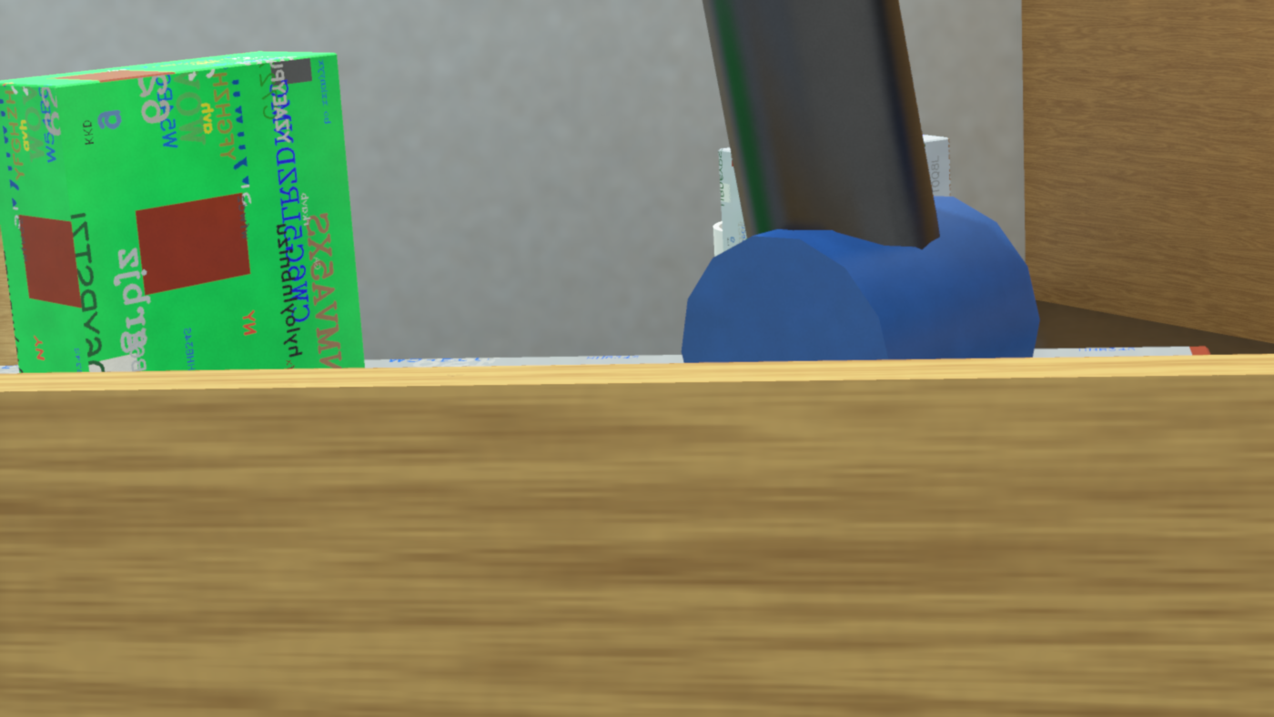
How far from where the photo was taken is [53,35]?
12.356ft

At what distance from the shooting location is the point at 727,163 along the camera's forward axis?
105.3cm

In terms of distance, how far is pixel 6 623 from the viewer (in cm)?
52.9

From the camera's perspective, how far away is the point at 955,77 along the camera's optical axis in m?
5.005

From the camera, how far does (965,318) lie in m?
0.824

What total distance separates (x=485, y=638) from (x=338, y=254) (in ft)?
1.582

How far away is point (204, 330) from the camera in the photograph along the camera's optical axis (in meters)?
0.912

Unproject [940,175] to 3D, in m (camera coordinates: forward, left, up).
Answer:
(1.051, -0.158, 0.095)

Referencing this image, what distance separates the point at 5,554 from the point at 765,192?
390 mm

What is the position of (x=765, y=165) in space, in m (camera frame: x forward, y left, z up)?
(0.823, -0.052, 0.079)

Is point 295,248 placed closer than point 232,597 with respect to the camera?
No

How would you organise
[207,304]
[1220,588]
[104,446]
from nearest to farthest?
[1220,588] → [104,446] → [207,304]

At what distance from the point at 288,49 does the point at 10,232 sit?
10.518ft

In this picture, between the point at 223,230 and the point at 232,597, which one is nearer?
the point at 232,597

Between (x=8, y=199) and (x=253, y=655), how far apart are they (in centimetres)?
44.1

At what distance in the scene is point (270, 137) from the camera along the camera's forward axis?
0.926 metres

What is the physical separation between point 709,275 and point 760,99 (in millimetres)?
75

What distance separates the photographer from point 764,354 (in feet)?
2.694

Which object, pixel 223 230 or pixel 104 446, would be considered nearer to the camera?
pixel 104 446

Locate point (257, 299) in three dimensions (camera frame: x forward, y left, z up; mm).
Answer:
(931, 174, 27)

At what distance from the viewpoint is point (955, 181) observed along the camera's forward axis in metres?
5.058

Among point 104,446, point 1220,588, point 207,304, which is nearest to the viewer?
point 1220,588

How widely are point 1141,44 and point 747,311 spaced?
4184mm
